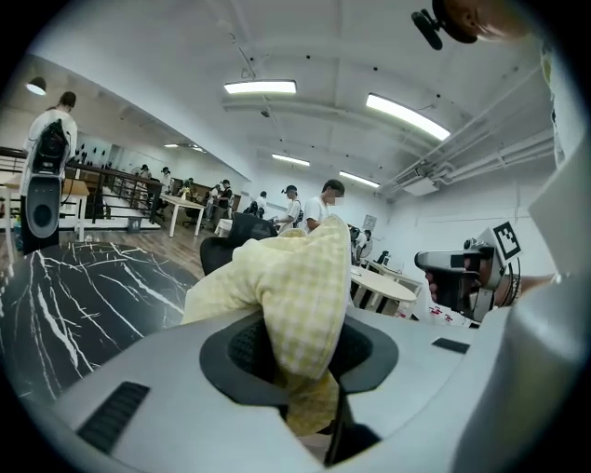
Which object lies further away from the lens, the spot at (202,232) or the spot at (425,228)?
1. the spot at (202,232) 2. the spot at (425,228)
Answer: 1. the spot at (202,232)
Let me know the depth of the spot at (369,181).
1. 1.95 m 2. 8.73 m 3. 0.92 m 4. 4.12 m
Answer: 4. 4.12 m
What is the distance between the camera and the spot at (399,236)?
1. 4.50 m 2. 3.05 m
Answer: 1. 4.50 m
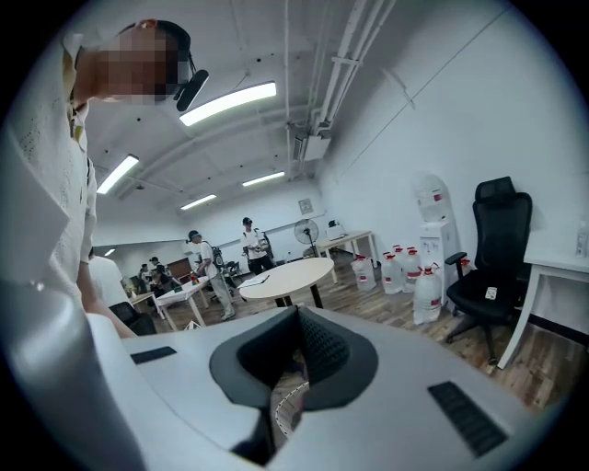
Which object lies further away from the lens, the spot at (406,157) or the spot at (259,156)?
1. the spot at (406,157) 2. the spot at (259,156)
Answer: 2. the spot at (259,156)
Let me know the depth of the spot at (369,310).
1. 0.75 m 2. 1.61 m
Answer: 2. 1.61 m
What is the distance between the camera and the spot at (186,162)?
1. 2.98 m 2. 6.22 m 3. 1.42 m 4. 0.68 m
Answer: 1. 2.98 m
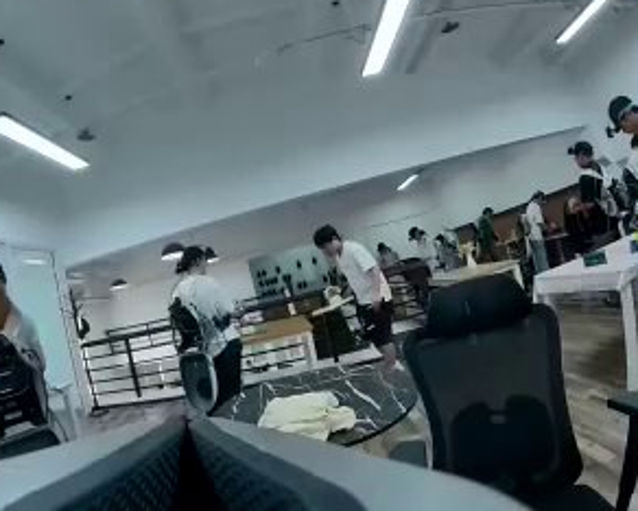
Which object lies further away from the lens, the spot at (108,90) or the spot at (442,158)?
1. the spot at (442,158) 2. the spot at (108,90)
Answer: 1. the spot at (442,158)
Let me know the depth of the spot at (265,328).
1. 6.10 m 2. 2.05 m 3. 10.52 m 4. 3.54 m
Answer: 4. 3.54 m
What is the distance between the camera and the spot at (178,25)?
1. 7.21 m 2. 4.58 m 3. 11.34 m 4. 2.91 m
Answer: 4. 2.91 m
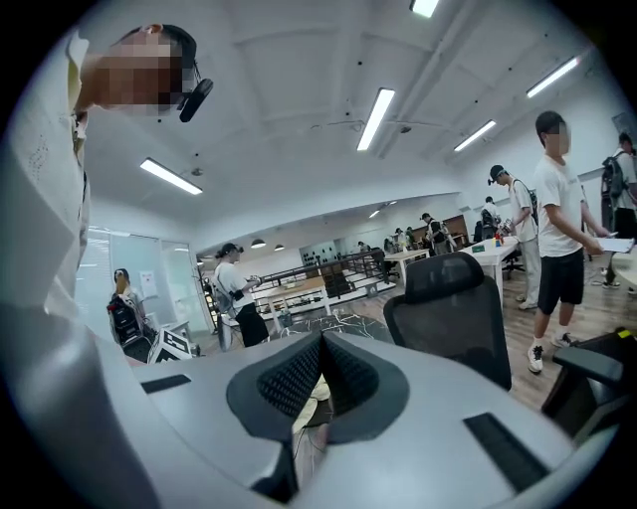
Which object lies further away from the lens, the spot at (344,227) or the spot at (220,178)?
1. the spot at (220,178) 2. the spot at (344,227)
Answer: 2. the spot at (344,227)
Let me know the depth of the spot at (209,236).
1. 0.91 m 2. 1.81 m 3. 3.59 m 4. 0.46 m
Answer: 3. 3.59 m
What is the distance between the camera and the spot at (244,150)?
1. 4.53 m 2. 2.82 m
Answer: 2. 2.82 m
